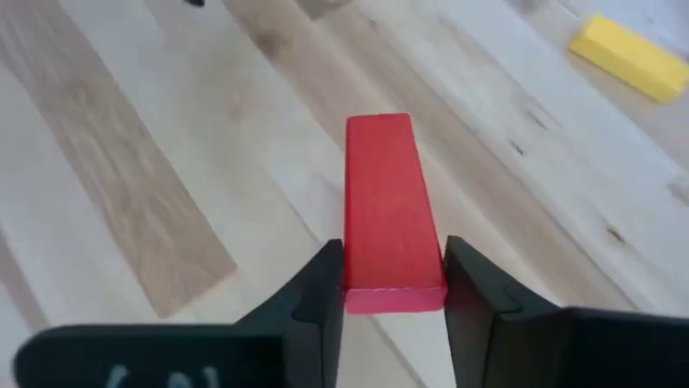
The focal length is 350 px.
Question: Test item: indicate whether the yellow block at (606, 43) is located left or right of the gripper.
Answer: right

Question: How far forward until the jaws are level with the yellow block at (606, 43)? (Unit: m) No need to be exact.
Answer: 0.18

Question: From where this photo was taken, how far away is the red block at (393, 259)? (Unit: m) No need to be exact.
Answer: 0.10

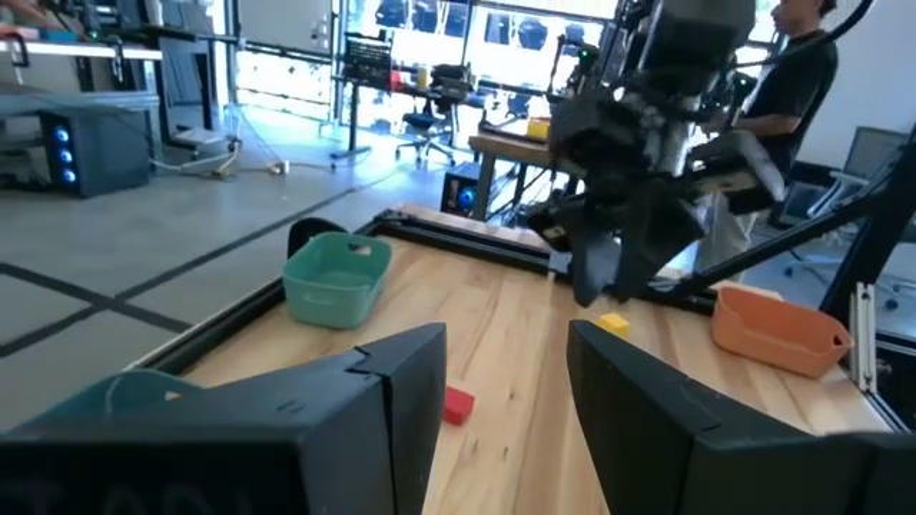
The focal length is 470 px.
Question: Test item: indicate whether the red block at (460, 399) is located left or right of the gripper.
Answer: left

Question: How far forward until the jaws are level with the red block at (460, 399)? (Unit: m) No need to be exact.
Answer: 0.27

